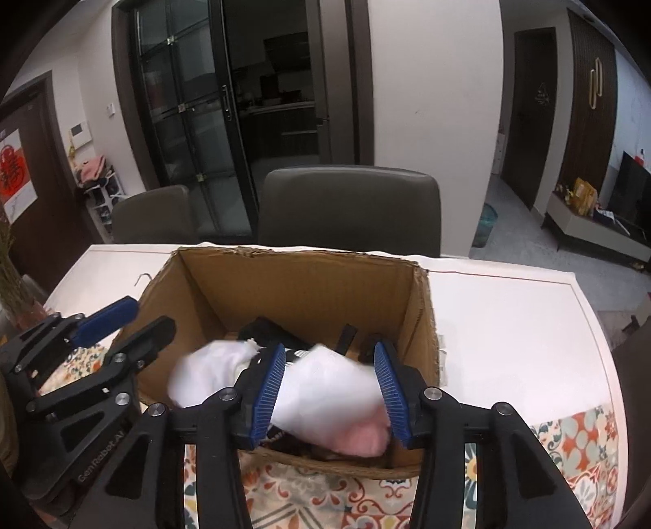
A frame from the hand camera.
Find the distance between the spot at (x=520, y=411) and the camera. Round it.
It's roughly 21 centimeters from the lens.
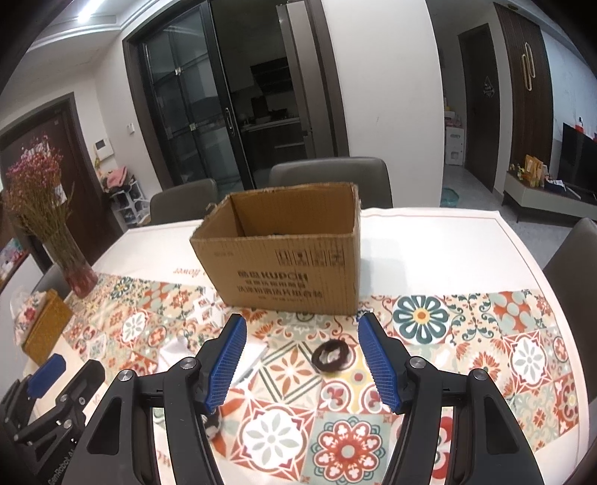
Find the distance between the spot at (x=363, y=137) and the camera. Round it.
It's roughly 116 centimeters from the lens.
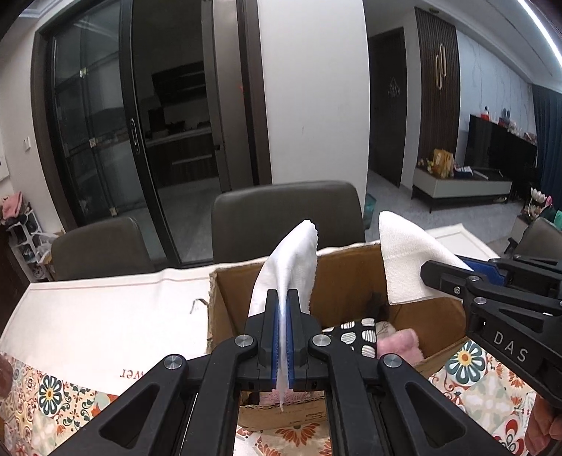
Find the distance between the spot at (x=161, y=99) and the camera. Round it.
It's roughly 258 centimeters from the lens.
